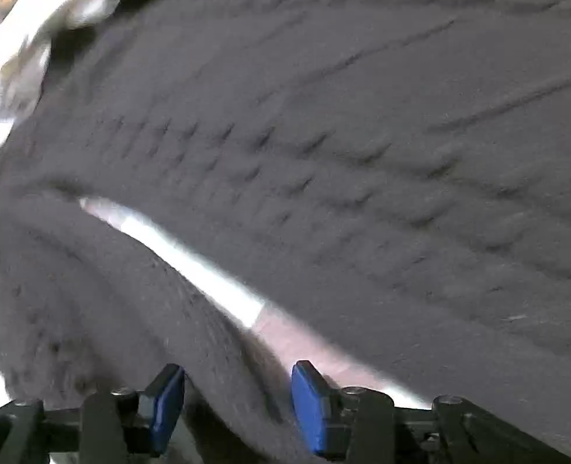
Point (x=8, y=67) closer than 0.28 m to the lens? Answer yes or no.
No

Quick check: how far is point (x=384, y=435) from point (x=8, y=67)? (Unit: meters) Tell me briefly.
Approximately 0.601 m.

I want the one farther from the camera, point (x=491, y=227) or point (x=384, y=435). Tell me briefly.
point (x=491, y=227)

Please report the distance between the lens and point (x=535, y=319). (Unit: meters) Tell me briefly.
Somewhere near 0.121 m.

Which of point (x=24, y=93) and point (x=494, y=209) is at the front, depth-wise? Tell me briefly.
The closer one is point (x=494, y=209).

Say how far point (x=24, y=93) is from point (x=20, y=84). (Unit: meters) Tell me briefly.
That's roughly 0.015 m.

Less than 1 m from the camera: is that where point (x=20, y=84) is? Answer yes or no.
Yes

Any idea how far point (x=491, y=227) is from point (x=535, y=319)? (Unit: meters) Tell me briefly.
It's about 0.036 m.

